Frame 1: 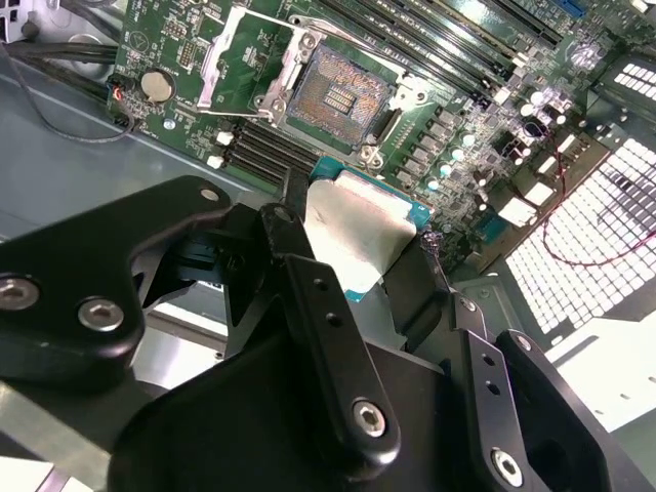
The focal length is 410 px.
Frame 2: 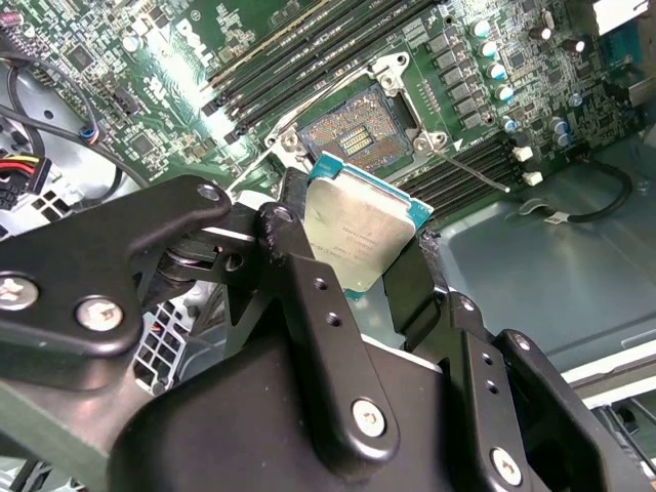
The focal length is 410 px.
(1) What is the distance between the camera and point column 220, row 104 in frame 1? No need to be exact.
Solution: 28 centimetres
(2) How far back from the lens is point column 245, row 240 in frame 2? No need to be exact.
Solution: 11 centimetres
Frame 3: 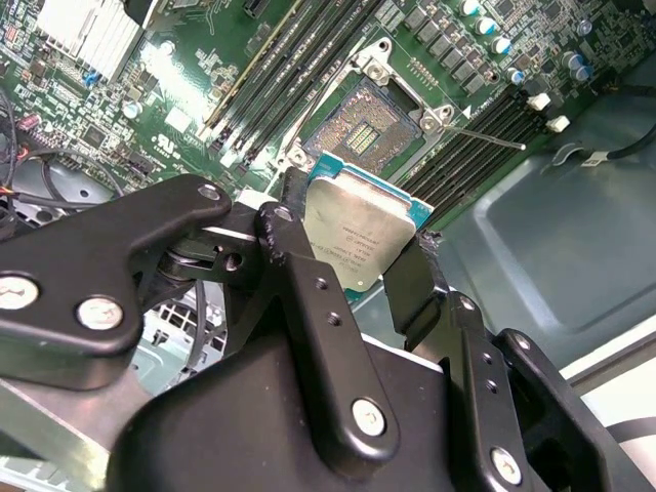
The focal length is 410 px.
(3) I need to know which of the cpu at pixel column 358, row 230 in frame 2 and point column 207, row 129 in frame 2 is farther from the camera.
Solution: point column 207, row 129 in frame 2
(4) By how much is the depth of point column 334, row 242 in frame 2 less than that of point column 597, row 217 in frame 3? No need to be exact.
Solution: 6 centimetres
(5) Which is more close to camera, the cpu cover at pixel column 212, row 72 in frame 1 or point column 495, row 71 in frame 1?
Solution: the cpu cover at pixel column 212, row 72 in frame 1
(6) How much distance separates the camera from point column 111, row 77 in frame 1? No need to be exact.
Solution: 26 centimetres
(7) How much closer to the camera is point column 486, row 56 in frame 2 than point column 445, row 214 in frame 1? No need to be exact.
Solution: 9 centimetres
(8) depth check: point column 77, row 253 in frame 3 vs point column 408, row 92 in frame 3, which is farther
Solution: point column 408, row 92 in frame 3
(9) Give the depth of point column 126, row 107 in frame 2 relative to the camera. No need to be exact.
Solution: 25 centimetres
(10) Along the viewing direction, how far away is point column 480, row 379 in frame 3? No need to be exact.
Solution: 8 centimetres
